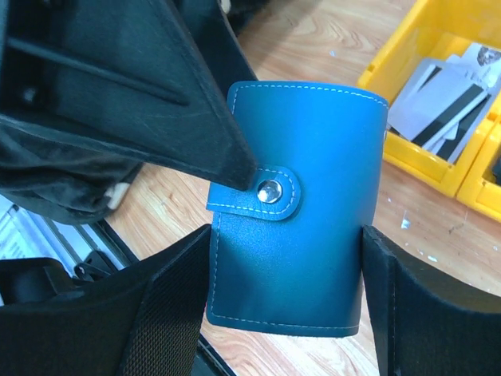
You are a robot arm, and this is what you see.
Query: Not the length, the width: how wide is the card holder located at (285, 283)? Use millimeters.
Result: 67 millimeters
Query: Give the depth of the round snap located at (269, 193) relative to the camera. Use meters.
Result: 0.127 meters
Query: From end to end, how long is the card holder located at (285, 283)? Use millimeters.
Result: 95 millimeters
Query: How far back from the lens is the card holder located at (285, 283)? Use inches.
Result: 5.0 inches
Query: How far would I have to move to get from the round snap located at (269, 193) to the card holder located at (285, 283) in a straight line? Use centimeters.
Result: 3.4 centimeters
